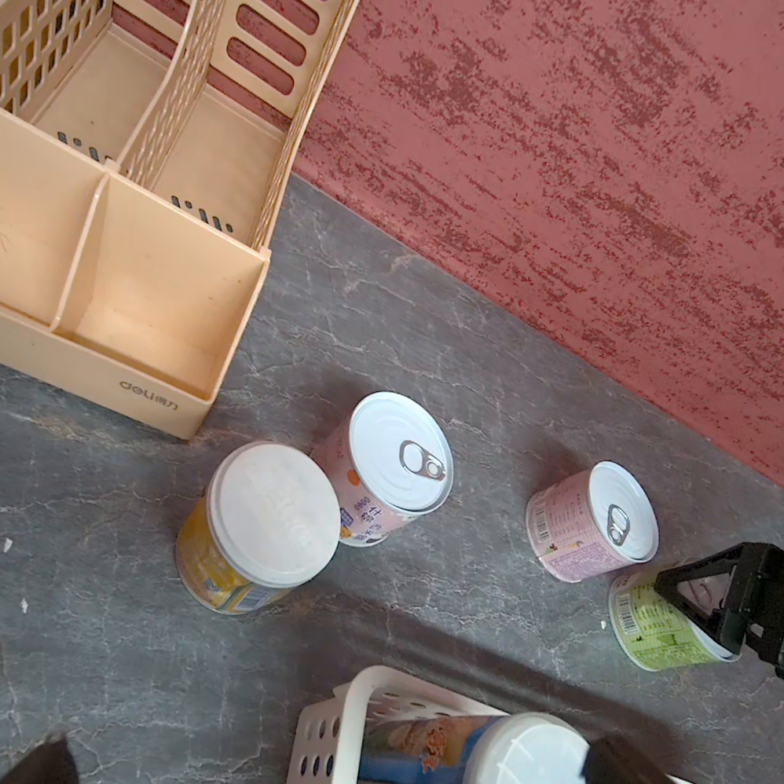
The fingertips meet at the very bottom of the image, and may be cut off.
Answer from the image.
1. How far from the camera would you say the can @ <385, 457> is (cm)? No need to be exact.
Depth: 31 cm.
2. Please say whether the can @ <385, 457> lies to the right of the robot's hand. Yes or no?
yes
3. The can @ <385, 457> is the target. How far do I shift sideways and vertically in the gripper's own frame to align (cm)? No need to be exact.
Move the gripper 3 cm right and 5 cm down.
